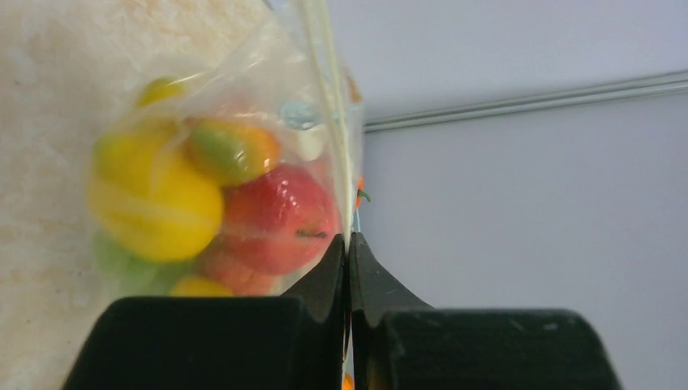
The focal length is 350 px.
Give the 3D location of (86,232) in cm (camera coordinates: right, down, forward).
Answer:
(-22.7, 3.2, 29.8)

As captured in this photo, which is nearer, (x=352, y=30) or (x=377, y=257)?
(x=352, y=30)

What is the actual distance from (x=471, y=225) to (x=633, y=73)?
1.443 feet

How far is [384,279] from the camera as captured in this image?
0.094 metres

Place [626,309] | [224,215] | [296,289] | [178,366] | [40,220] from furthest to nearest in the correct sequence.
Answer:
[626,309] > [40,220] > [224,215] > [296,289] > [178,366]

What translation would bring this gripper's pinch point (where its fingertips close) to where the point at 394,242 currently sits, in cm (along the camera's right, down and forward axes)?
(10.9, 9.5, 69.9)

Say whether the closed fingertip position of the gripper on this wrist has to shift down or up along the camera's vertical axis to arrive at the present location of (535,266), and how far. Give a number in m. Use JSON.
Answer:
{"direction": "down", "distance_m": 0.127}

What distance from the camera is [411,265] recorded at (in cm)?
81.5

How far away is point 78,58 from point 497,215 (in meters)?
0.751

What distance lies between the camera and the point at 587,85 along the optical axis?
744 millimetres

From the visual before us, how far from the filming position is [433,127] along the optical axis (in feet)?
2.942

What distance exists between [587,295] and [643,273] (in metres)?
0.102

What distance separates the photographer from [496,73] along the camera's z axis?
0.727 meters

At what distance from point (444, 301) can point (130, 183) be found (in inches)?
27.20

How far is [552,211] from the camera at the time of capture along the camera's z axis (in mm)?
729

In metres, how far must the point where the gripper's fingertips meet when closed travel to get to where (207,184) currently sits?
0.113

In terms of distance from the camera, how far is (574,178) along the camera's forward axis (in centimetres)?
73.0

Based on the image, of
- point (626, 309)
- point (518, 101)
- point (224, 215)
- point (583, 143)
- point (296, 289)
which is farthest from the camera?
point (518, 101)

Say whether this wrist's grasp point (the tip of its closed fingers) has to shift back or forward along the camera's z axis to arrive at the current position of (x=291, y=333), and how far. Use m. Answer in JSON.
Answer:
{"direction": "back", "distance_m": 0.115}

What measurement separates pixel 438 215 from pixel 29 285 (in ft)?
2.366

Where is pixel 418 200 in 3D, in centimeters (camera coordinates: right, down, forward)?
(16.7, 1.3, 85.6)

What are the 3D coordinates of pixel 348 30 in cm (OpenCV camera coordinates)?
(-0.2, -30.1, 64.0)

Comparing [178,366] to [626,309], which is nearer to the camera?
[178,366]

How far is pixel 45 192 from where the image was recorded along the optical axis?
10.76 inches

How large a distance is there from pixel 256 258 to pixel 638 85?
0.868 meters

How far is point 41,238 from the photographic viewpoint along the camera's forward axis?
26.9 cm

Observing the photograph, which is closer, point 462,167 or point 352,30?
point 352,30
